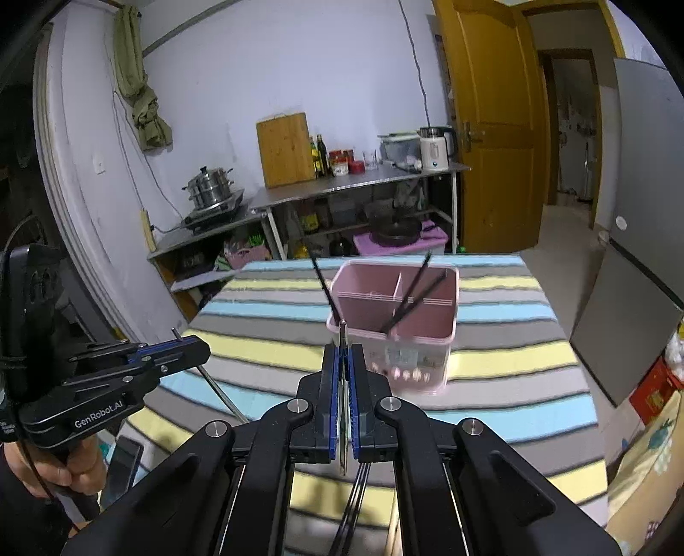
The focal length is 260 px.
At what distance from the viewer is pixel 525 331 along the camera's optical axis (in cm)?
34.2

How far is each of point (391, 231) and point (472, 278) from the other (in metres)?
1.001

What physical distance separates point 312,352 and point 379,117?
158.1 cm

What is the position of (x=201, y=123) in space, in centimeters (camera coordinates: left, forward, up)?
(87.7, 126.0, 103.4)

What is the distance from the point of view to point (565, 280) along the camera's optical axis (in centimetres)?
135.9

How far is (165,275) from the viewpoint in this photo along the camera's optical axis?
1299mm

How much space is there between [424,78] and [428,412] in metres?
1.891

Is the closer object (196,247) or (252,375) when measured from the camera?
(252,375)

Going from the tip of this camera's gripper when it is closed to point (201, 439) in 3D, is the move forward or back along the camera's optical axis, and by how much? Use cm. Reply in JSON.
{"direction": "back", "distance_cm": 7.0}

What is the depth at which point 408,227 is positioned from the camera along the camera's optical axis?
145.5 cm

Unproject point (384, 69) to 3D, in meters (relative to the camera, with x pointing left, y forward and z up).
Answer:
(-0.280, 1.233, 1.380)

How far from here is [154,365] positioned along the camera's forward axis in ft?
0.417

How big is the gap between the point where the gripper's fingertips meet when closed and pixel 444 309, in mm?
191

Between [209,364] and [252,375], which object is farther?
[209,364]

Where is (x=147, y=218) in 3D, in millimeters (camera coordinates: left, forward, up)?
(1039, 1105, 368)

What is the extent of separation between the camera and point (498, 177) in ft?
4.500

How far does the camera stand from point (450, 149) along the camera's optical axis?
117.9cm

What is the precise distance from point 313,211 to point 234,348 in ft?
4.147

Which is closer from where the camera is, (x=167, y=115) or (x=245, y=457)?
(x=245, y=457)

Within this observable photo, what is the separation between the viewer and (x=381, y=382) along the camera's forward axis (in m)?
0.092

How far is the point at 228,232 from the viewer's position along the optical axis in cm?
131.9

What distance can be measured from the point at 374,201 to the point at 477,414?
150.9 centimetres

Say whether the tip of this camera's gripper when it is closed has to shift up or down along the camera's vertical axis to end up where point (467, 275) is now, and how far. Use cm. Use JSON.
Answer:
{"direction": "up", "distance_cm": 6.2}

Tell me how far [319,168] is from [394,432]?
5.361 feet

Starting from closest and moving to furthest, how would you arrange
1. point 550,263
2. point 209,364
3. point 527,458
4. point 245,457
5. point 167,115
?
point 245,457 → point 527,458 → point 209,364 → point 167,115 → point 550,263

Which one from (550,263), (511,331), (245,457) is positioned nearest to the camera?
(245,457)

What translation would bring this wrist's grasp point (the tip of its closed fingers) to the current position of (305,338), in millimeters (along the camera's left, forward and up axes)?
(60, 311, -52)
